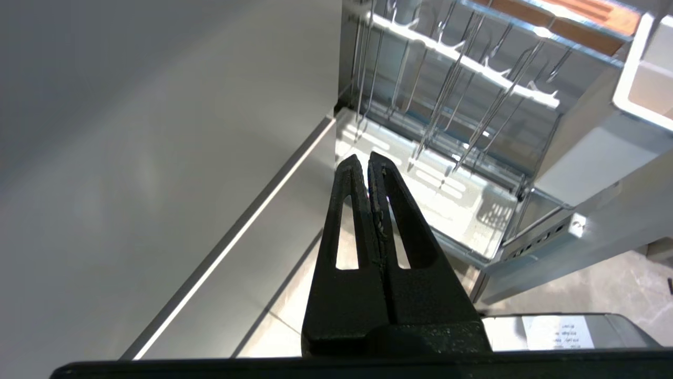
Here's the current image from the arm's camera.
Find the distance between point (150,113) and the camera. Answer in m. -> 0.194
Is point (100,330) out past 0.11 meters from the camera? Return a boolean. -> true
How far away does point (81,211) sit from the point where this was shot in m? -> 0.187
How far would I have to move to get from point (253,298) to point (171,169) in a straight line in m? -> 0.394
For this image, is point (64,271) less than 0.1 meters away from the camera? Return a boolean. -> false
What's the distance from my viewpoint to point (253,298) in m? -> 0.578
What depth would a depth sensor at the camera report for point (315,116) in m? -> 0.413
